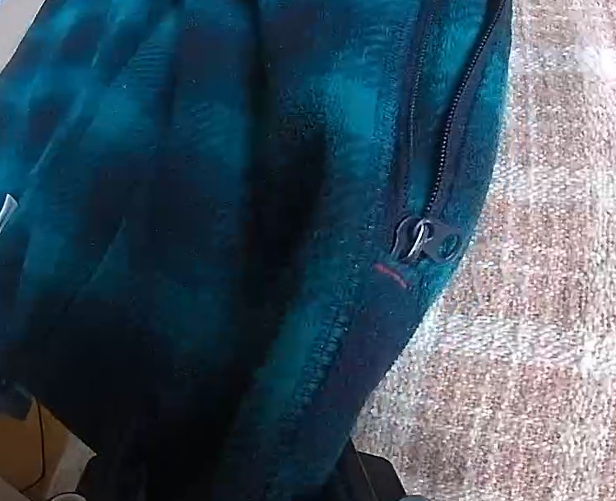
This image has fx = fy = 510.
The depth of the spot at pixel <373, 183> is 8.9 cm.
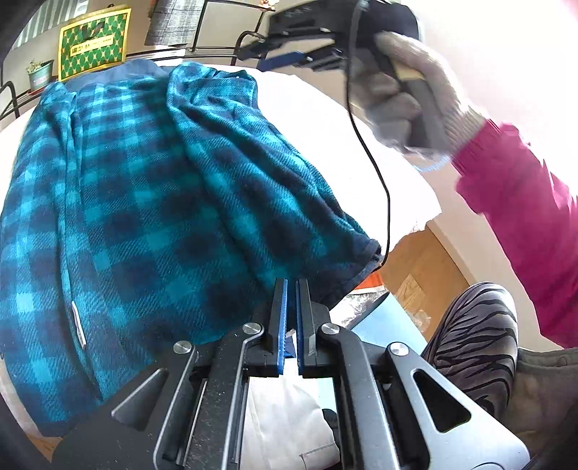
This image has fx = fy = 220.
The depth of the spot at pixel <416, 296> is 67.5 cm.
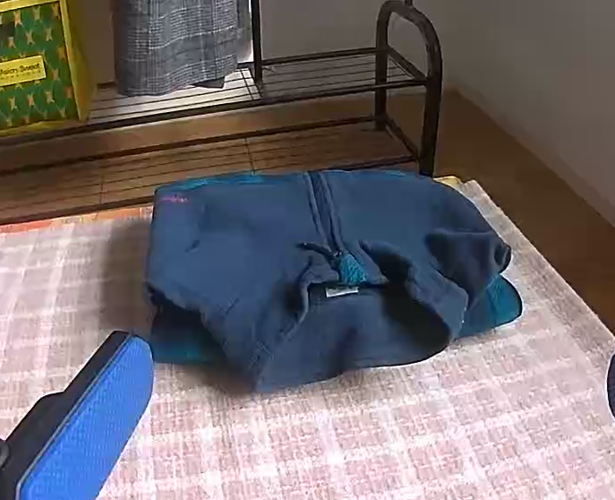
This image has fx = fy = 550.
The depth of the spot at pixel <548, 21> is 112.7 cm.
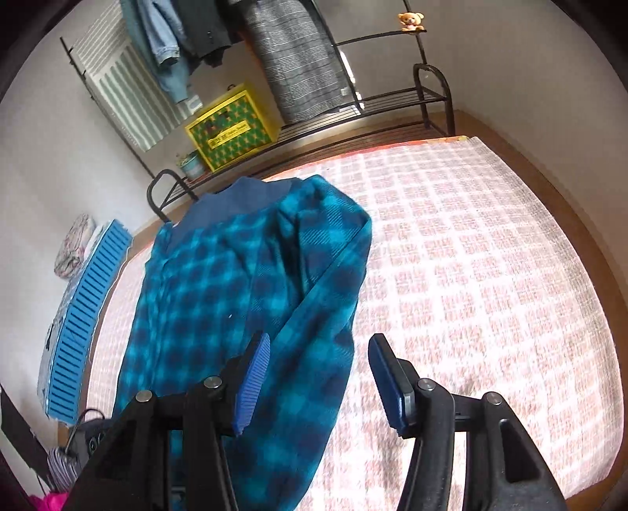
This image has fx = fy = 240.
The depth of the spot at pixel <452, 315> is 22.0 cm.
